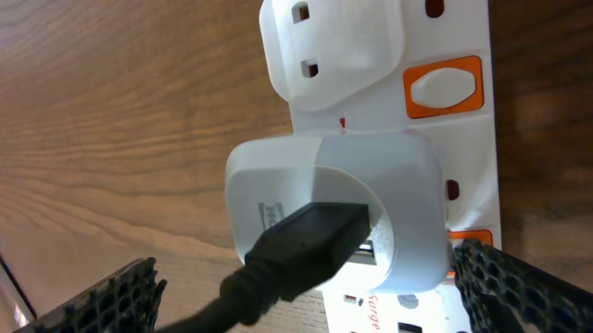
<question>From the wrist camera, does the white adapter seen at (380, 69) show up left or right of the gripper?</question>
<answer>right</answer>
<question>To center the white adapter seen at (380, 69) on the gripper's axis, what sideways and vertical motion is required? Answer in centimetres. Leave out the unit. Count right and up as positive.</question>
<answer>2.6, 6.0</answer>
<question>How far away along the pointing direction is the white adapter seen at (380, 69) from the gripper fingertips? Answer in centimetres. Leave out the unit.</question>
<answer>2.1</answer>
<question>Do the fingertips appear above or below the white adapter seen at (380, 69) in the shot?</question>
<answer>below</answer>
